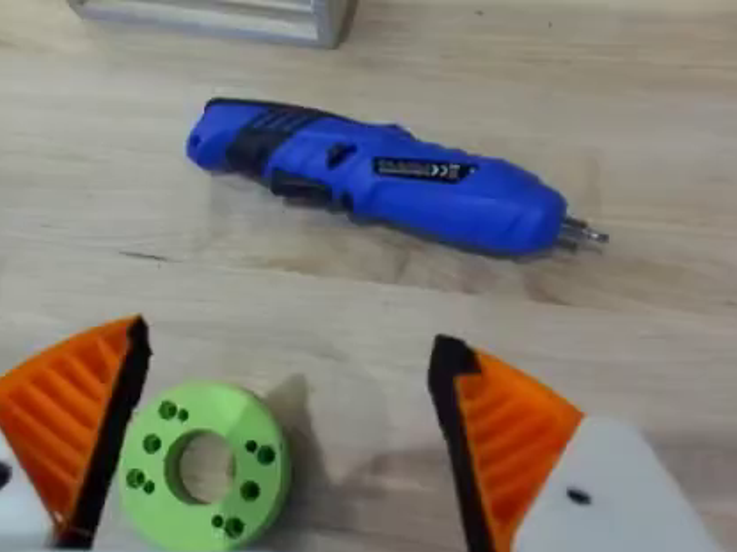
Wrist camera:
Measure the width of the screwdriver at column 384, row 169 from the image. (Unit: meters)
0.047 meters.

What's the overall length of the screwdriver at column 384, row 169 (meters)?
0.220 meters.

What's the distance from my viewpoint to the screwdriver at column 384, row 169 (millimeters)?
327 millimeters.

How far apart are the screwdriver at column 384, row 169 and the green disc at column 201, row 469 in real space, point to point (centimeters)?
18.2 centimeters.

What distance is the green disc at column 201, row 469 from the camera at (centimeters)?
34.4 centimeters.

